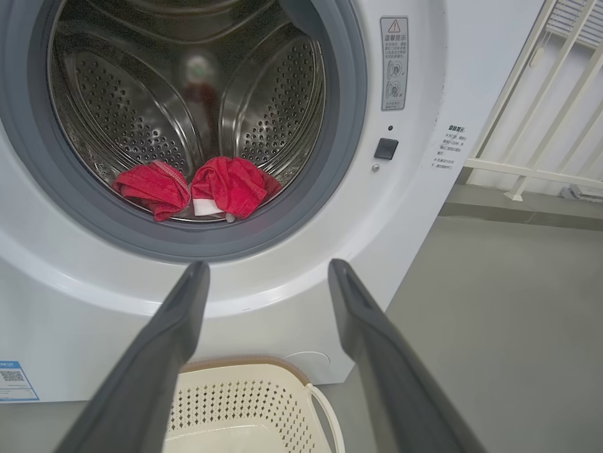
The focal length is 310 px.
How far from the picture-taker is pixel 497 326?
0.919 m

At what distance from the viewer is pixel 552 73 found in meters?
1.375

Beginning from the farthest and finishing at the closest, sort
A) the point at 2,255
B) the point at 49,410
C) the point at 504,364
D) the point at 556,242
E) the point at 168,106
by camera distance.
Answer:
the point at 556,242
the point at 504,364
the point at 168,106
the point at 49,410
the point at 2,255

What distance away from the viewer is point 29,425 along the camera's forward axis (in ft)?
1.336

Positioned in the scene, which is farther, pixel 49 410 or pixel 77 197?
pixel 49 410

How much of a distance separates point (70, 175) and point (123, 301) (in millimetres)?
166

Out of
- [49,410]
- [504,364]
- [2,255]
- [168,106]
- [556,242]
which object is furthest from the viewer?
[556,242]

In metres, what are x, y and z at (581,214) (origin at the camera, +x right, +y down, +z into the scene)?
(1.439, -0.062, 1.695)

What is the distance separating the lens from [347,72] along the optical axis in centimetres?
30.5

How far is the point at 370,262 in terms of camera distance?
0.425m

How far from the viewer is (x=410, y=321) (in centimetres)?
84.6

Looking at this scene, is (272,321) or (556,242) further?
(556,242)

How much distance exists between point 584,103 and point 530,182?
41.4cm

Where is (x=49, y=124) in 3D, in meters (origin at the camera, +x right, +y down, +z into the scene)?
(-0.247, -0.101, 0.274)

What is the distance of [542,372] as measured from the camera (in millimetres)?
799

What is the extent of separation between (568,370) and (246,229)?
959mm

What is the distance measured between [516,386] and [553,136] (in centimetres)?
127.8

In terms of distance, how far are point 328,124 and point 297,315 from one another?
265 mm

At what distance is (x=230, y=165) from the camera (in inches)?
16.21

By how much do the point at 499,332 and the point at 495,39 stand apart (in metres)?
0.843

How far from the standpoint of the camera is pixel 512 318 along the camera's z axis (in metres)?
0.961

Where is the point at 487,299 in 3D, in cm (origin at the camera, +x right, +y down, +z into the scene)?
(58.7, 23.4, 102.2)

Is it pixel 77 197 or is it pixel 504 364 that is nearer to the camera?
pixel 77 197
